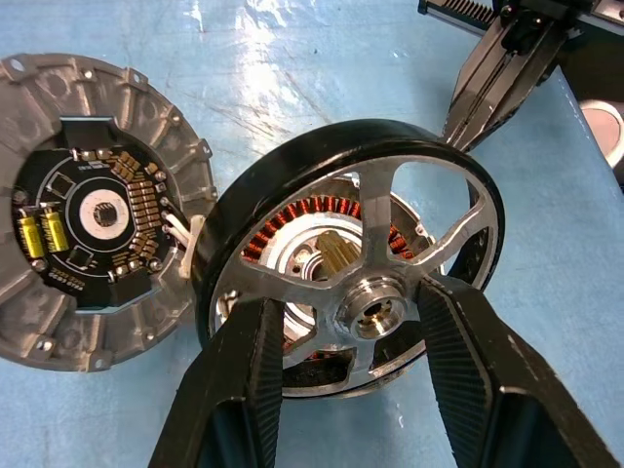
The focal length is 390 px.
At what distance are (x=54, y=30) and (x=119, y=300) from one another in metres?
0.202

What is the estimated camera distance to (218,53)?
8.95 inches

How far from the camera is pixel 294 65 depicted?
8.94 inches

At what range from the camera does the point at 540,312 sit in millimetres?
191

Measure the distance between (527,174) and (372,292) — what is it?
169 millimetres

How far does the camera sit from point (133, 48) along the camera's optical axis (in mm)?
226

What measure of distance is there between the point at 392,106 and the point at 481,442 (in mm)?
192

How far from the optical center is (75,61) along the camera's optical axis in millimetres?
109

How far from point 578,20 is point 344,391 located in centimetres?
17.8

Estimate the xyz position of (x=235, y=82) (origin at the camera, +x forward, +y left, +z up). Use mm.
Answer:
(221, 45, 92)

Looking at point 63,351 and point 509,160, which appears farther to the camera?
point 509,160

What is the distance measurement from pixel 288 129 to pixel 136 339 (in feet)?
0.450

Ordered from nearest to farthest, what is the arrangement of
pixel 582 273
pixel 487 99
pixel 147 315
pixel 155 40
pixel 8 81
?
pixel 8 81 → pixel 147 315 → pixel 487 99 → pixel 582 273 → pixel 155 40

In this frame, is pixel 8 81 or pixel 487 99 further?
pixel 487 99

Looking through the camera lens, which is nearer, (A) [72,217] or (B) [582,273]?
(A) [72,217]

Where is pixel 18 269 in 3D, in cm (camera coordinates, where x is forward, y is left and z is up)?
(9.8, 7.6, -0.8)

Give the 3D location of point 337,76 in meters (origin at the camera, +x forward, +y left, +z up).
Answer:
(0.226, -0.015, 0.097)

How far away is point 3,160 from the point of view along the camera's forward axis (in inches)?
3.78

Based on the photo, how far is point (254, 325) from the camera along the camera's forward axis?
0.079 metres

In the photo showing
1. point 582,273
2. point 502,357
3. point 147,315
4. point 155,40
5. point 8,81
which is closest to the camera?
point 502,357

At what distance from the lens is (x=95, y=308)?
4.61 inches

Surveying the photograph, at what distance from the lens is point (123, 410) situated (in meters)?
0.168

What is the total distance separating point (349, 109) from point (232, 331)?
0.174 meters
